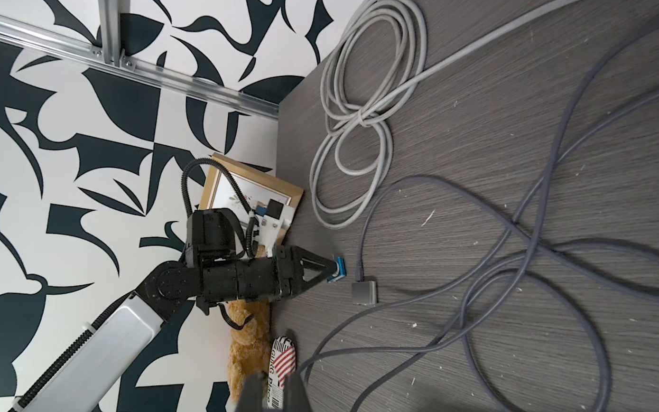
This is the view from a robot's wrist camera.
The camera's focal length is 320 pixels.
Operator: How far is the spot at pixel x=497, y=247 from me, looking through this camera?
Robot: 0.327 m
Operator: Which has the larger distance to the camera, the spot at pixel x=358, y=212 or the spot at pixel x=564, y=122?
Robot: the spot at pixel x=358, y=212
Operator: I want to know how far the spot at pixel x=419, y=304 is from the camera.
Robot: 0.393 m
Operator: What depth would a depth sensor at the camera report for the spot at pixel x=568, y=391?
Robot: 0.276 m
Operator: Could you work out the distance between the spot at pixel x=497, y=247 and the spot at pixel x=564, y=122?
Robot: 0.110 m
